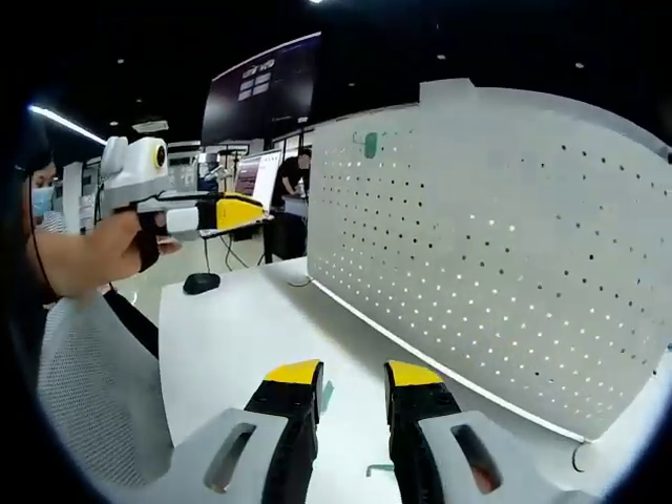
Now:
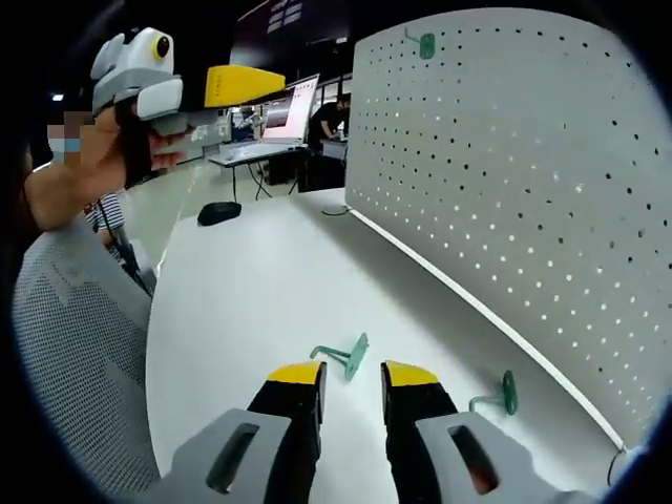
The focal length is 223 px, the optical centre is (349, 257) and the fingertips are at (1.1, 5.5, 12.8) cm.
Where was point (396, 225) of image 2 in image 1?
[356, 291]
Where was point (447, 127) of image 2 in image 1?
[398, 209]
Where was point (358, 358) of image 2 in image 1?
[326, 400]
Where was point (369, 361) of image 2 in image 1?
[334, 405]
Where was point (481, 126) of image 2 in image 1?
[429, 206]
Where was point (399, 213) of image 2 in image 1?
[358, 281]
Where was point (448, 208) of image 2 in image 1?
[402, 274]
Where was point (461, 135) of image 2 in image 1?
[410, 215]
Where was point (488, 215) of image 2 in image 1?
[437, 279]
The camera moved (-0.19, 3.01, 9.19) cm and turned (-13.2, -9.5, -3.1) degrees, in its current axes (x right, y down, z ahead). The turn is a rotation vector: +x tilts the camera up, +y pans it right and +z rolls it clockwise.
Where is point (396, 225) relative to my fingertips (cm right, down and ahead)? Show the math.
In image 1: (356, 291)
Lens distortion: too large to triangulate
Estimated depth ≈ 34.6 cm
Right of the camera ≈ 7.5 cm
Down from the camera ≈ -5.2 cm
Offset = (right, down, depth) − fingertips = (7.5, -5.2, 34.6) − (1.1, 5.5, 12.8) = (6.4, -10.7, 21.8) cm
Between the fingers? no
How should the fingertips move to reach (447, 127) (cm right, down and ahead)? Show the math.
In image 1: (398, 209)
Lens distortion: too large to triangulate
Estimated depth ≈ 21.1 cm
Right of the camera ≈ 11.6 cm
Down from the camera ≈ -15.4 cm
Offset = (right, down, depth) − fingertips = (11.6, -15.4, 21.1) − (1.1, 5.5, 12.8) = (10.5, -20.9, 8.3) cm
Between the fingers? no
